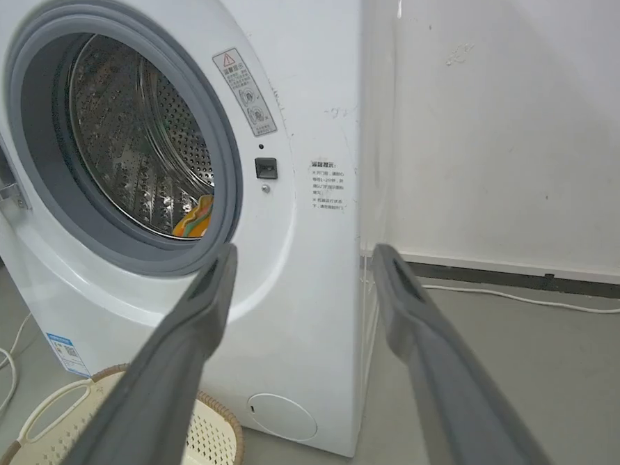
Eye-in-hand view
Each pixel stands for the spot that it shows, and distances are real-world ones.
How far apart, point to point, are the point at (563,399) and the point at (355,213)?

approximately 596 mm

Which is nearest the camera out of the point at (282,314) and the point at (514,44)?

the point at (282,314)

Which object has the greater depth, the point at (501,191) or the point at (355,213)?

the point at (501,191)

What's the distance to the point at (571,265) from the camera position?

approximately 786 mm

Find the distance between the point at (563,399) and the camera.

approximately 607 mm

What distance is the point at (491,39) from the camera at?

approximately 669 mm

